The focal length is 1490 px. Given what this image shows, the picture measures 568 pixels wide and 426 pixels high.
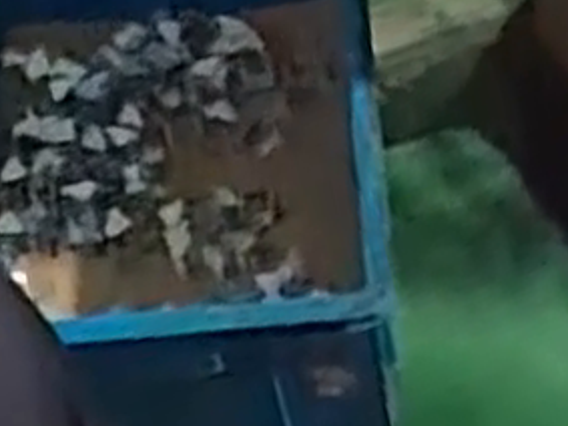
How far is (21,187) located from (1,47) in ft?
0.384

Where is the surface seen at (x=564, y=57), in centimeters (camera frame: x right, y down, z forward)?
(18.9, -10.5, 100.0)

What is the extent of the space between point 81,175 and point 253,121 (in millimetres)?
127

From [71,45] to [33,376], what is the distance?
0.659m

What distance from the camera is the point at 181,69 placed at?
106.2 centimetres

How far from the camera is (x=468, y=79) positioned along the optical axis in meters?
1.110

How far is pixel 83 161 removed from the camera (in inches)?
40.44

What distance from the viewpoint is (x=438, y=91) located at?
44.01 inches

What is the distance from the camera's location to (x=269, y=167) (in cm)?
104.0

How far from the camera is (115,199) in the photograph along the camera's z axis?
1.012 m

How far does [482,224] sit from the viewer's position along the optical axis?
1021 millimetres

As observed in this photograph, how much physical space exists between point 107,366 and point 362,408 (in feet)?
0.538

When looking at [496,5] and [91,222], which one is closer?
[91,222]

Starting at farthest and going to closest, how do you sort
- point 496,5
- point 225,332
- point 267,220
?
point 496,5 > point 267,220 > point 225,332

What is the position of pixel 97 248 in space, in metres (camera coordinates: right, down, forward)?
(-0.126, 0.024, 1.010)

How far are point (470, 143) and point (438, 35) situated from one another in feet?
0.361

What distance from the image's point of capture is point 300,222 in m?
1.016

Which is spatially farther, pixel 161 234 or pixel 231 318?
pixel 161 234

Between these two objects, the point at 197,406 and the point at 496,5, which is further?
the point at 496,5

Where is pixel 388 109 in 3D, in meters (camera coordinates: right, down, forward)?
(0.078, -0.078, 1.117)

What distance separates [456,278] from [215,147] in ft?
0.629

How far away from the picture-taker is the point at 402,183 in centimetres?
104.4

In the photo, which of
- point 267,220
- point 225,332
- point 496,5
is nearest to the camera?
point 225,332
